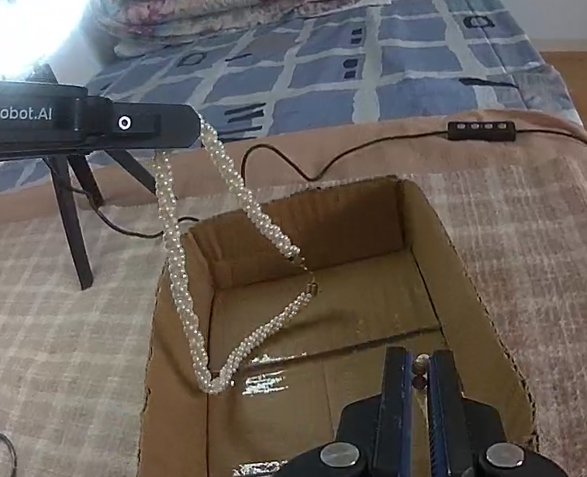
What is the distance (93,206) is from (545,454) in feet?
1.670

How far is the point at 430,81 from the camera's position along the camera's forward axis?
59.6 centimetres

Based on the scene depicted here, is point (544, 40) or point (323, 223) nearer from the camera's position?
point (323, 223)

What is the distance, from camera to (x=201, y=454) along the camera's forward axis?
255 millimetres

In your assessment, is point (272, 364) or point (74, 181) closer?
point (272, 364)

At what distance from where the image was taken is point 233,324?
334mm

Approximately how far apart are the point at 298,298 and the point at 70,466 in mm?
206

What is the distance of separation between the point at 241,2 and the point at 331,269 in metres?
0.884

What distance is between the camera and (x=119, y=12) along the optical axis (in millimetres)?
1029

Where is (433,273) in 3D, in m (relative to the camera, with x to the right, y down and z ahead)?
(0.088, 0.022, 0.292)

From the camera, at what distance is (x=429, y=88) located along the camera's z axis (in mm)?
579

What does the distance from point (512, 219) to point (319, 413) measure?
0.212 metres

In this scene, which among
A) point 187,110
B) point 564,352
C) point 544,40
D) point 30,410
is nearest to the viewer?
point 187,110

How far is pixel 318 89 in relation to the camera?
0.665m

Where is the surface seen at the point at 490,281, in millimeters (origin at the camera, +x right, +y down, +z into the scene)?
(132, 30, 303)

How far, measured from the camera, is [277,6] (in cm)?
101.1

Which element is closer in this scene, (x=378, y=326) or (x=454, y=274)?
(x=454, y=274)

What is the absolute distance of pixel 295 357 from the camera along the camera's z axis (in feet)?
0.974

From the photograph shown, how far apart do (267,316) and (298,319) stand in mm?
23

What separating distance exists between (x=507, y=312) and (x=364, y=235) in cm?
11.5

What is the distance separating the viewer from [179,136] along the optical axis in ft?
0.650

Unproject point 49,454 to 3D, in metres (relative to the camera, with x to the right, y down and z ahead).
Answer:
(-0.187, 0.151, 0.289)

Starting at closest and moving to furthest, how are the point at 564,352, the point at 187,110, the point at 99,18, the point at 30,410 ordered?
1. the point at 187,110
2. the point at 564,352
3. the point at 30,410
4. the point at 99,18
